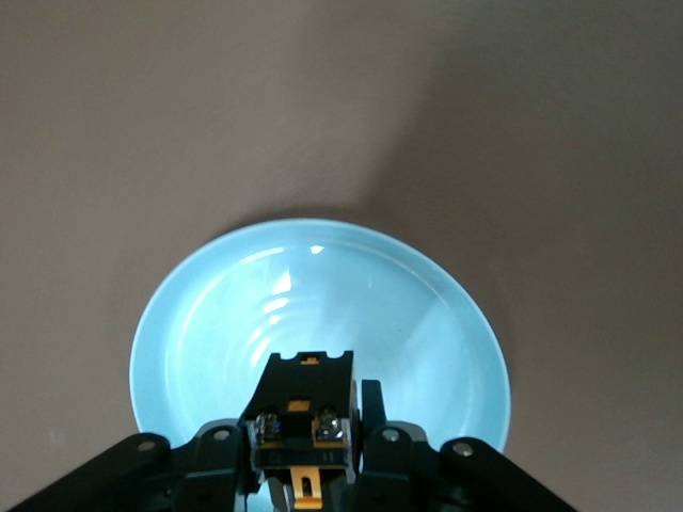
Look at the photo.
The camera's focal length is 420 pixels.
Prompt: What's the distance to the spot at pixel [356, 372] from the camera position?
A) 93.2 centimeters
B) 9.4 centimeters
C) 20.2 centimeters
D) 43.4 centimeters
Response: C

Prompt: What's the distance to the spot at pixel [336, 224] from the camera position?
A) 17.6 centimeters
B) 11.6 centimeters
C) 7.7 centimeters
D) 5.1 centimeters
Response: A

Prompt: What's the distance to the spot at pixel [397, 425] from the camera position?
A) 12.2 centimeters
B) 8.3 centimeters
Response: A

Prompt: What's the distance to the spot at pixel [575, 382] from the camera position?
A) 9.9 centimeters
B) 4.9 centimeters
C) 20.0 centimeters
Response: C

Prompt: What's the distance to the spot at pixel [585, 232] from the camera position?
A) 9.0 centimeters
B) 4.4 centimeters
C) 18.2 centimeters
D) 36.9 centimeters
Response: C

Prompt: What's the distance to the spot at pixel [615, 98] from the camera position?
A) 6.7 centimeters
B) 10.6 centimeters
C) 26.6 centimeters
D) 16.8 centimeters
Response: D

